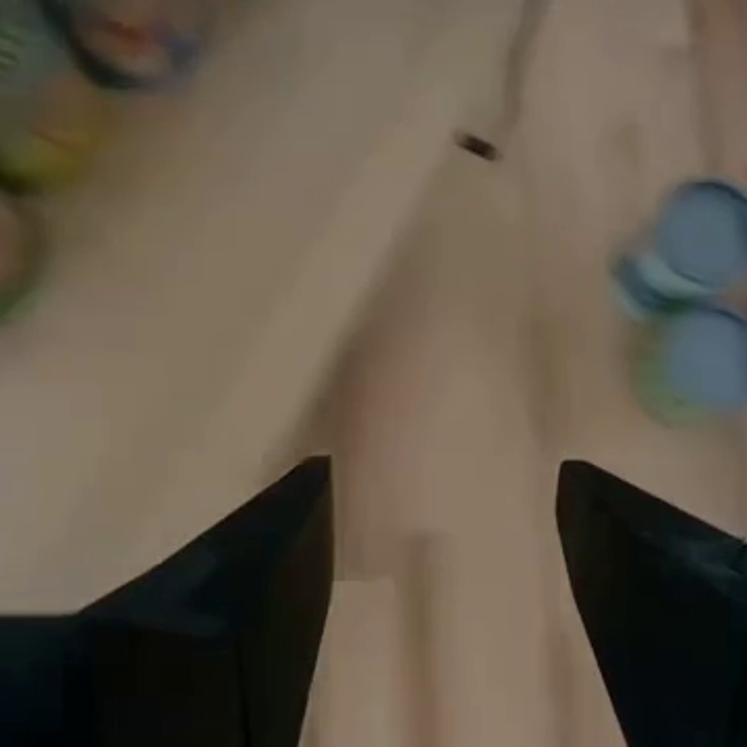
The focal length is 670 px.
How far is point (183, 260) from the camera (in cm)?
29.5
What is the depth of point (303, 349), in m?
0.287
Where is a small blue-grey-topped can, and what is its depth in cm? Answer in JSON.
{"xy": [700, 250], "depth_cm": 37.7}
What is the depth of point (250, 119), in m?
0.310
